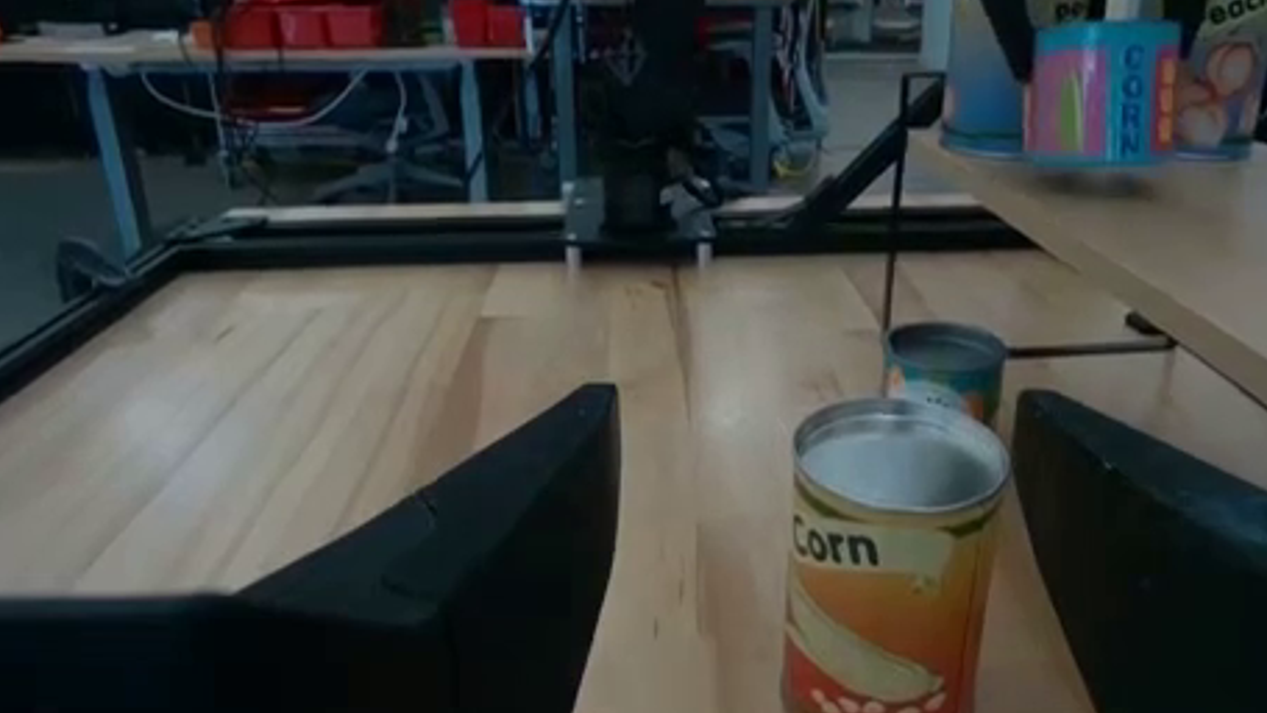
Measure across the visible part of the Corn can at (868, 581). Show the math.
Actual size ≈ 6.2 cm
Edge pixels: (789, 577), (987, 588)
Apparent size = √((987 - 789)² + (588 - 577)²) = 198 px
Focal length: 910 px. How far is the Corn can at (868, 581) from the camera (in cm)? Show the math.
Distance = focal length × actual size / apparent size = 910 × 6.2 / 198 = 28.5 cm
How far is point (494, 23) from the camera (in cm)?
300.5
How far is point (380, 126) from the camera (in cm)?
350.1
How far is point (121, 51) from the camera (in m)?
2.927
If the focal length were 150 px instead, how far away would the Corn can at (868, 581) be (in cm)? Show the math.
Distance = focal length × actual size / apparent size = 150 × 6.2 / 198 = 4.7 cm
